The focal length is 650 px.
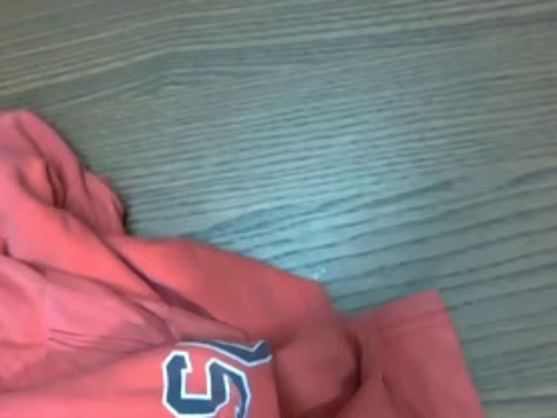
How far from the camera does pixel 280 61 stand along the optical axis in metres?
0.39

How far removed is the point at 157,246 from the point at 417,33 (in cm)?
19.2

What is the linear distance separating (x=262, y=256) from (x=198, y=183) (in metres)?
0.06

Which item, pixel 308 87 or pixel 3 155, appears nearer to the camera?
pixel 3 155

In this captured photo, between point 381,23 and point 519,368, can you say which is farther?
point 381,23

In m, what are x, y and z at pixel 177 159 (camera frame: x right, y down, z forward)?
(-0.059, -0.029, 0.380)

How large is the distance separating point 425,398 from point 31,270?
0.723 ft

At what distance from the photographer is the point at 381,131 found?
37.7cm

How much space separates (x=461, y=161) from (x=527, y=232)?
0.172ft

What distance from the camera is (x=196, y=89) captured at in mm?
386

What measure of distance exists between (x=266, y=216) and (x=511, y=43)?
17.0 cm

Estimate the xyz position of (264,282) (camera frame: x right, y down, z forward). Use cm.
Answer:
(-0.8, 4.0, 35.3)

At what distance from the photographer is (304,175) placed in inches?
14.80

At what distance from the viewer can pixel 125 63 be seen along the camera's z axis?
15.36 inches

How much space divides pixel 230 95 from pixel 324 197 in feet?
0.27

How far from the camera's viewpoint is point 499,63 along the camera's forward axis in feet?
1.25

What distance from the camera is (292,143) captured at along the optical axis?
379mm

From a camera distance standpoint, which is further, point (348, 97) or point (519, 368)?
point (348, 97)

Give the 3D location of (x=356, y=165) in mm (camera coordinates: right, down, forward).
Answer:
(44, -24, 375)

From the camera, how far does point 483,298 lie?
1.188ft

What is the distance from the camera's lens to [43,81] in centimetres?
39.1
